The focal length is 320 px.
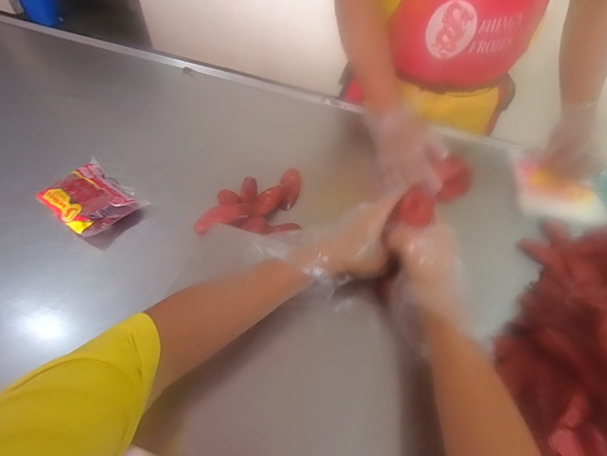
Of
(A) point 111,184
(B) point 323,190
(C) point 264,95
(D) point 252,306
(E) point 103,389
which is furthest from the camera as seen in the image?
(B) point 323,190

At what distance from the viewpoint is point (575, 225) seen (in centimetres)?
62.7

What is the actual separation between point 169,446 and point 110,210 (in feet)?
1.233

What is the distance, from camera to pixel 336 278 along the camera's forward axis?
34.8 cm

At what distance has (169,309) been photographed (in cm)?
25.7

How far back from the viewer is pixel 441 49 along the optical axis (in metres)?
0.679

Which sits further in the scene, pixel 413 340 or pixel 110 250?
pixel 110 250

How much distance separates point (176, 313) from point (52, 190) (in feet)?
1.411

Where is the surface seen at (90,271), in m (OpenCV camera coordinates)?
(-0.335, 0.068, 0.503)

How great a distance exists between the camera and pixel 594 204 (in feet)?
2.179

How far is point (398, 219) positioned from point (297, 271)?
0.509 feet

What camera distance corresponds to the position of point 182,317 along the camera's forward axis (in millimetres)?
259

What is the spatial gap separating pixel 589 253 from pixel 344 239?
50.9 cm

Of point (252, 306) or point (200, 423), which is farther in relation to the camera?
point (200, 423)

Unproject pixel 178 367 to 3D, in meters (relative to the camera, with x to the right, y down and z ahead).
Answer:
(-0.103, 0.114, 0.263)

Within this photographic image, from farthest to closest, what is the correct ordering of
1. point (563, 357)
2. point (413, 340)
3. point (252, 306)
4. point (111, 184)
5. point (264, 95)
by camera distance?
point (264, 95), point (111, 184), point (563, 357), point (413, 340), point (252, 306)

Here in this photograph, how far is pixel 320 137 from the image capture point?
1083 millimetres

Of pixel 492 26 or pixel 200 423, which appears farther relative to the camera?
pixel 492 26

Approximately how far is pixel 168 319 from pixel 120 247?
1.097 ft

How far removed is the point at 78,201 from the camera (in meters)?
0.530

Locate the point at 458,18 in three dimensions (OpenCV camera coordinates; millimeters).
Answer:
(303, -410, 627)

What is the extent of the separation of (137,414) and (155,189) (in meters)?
0.919

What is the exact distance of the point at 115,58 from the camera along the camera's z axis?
105.4cm
